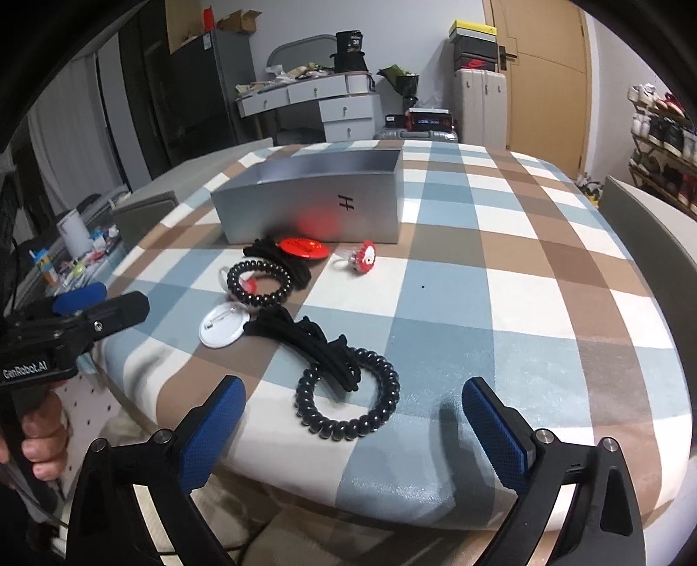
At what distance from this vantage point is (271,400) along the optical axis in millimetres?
133

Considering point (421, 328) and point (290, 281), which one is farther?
point (290, 281)

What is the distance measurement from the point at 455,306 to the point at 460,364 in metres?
0.044

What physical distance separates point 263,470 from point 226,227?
0.235m

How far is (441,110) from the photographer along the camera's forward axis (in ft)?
3.596

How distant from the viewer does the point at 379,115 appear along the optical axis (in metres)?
1.496

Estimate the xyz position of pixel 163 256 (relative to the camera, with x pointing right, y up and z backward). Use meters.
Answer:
(-0.250, 0.059, -0.281)

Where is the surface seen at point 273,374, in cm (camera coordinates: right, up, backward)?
(-4.7, -4.1, -14.6)

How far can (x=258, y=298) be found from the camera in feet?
0.566

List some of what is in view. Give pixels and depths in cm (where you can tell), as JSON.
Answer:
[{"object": "white round badge", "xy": [222, 331], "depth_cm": 17.1}, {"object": "small red-and-white ring", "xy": [364, 259]}, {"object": "black coil hair tie", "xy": [259, 283]}, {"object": "silver open box", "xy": [314, 209], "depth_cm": 21.9}, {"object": "red disc", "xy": [304, 249], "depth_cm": 21.0}]

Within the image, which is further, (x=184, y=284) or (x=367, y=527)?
(x=184, y=284)

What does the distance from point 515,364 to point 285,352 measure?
0.135 m

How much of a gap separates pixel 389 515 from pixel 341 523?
3.6 cm

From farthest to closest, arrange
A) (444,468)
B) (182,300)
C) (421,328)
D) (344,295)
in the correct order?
(182,300) → (344,295) → (421,328) → (444,468)

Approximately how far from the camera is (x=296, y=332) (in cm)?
15.0

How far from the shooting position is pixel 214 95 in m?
1.311

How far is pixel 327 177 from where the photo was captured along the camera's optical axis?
195mm

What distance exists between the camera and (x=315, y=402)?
0.130 meters
